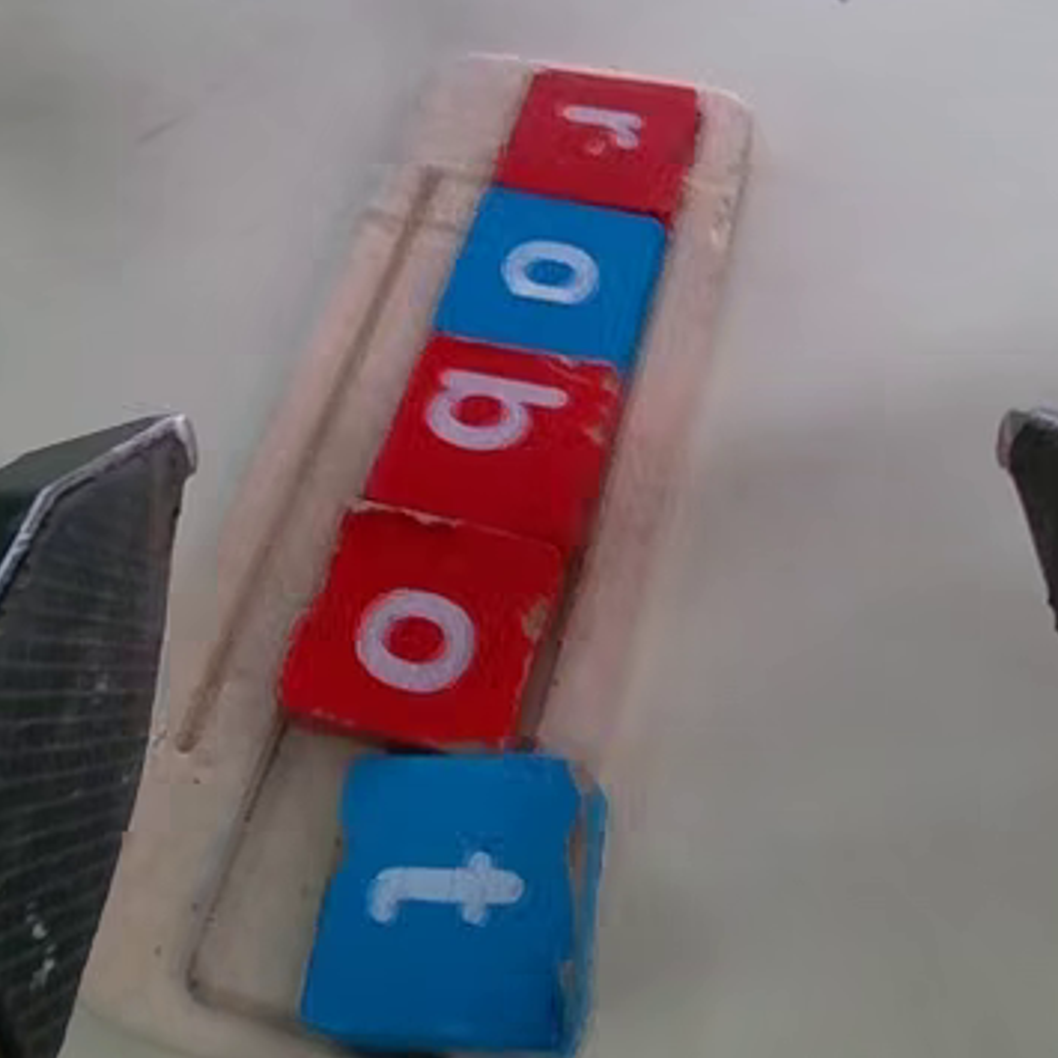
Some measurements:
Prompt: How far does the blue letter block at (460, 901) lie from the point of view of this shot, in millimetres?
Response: 131 millimeters

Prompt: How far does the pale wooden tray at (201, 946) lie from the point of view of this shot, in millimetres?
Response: 143 millimeters

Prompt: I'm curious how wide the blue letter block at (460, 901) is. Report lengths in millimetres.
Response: 30 millimeters

